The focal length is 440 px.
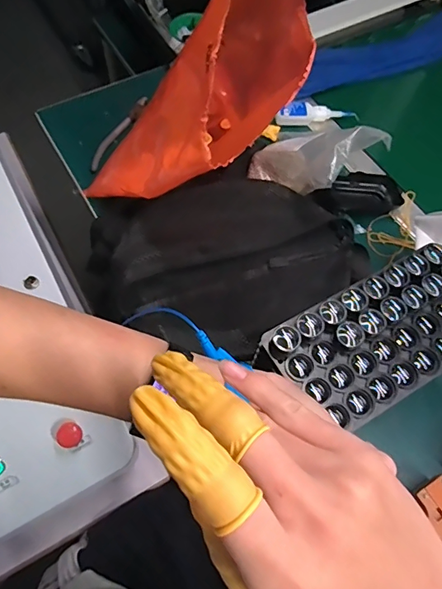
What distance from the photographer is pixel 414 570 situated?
6.81 inches

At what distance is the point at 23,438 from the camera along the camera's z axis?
51.5 cm

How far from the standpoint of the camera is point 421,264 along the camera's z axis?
0.396 meters

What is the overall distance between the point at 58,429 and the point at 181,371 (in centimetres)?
39.9

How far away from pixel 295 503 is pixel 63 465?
461 mm

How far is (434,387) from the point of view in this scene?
51.8 cm

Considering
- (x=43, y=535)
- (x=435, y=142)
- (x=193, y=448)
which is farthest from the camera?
(x=435, y=142)

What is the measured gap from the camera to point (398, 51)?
0.766 meters

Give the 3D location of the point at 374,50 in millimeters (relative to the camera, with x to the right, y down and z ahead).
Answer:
(265, -423, 773)

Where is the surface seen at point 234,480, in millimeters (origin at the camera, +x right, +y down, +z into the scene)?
(4, 58, 140)

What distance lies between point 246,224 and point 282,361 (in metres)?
0.217

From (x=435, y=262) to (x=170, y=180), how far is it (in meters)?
0.269

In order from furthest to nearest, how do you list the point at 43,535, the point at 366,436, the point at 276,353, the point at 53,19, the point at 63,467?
the point at 53,19 → the point at 43,535 → the point at 63,467 → the point at 366,436 → the point at 276,353

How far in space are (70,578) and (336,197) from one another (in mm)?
591

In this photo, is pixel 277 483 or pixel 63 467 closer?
pixel 277 483

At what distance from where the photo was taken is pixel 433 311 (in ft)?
1.293

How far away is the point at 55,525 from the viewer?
0.618m

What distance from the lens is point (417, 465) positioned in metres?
0.467

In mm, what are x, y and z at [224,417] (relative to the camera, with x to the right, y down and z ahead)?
(1, 46, 167)

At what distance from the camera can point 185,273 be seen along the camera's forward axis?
0.519 meters

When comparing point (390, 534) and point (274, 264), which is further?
point (274, 264)

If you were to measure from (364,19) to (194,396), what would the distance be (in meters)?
0.881

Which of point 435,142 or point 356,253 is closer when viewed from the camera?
point 356,253
